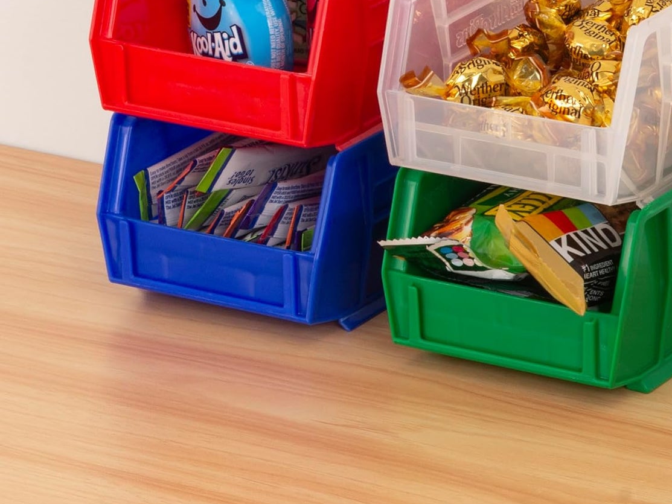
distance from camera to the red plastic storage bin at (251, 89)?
approx. 858 millimeters
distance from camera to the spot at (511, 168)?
approx. 829 millimeters
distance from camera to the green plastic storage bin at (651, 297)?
approx. 839 millimeters
